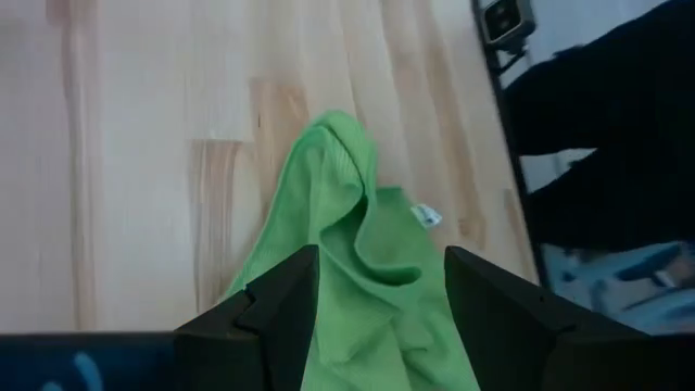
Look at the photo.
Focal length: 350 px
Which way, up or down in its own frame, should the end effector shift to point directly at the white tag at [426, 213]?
down
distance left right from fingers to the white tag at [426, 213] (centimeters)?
right 5.1
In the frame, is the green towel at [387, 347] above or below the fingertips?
below
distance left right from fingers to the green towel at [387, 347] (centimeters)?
right 1.2
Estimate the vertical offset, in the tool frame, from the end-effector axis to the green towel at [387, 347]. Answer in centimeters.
down 10.0
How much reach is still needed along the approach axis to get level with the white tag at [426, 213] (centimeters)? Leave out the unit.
17.1
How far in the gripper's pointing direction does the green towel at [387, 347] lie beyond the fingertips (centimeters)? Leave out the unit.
7.1
